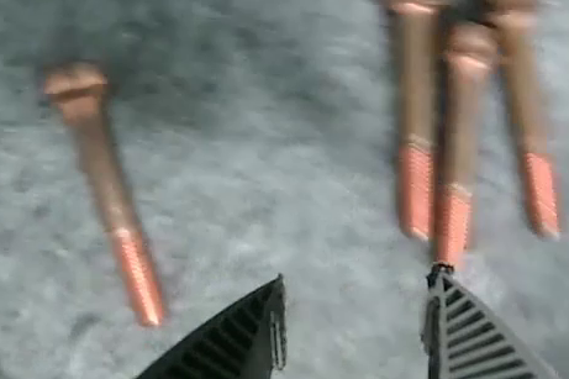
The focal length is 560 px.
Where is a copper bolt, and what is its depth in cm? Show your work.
Position in the image: (77, 88)
Edge pixels: (68, 67), (162, 299)
Apparent size = √((162 - 68)² + (299 - 67)²) = 250 px
True size ≈ 6.9 cm
Distance = focal length × true size / apparent size = 560 × 6.9 / 250 = 15.5 cm
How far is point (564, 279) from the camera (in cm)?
18.0
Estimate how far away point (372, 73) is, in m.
0.17
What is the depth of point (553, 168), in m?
0.17
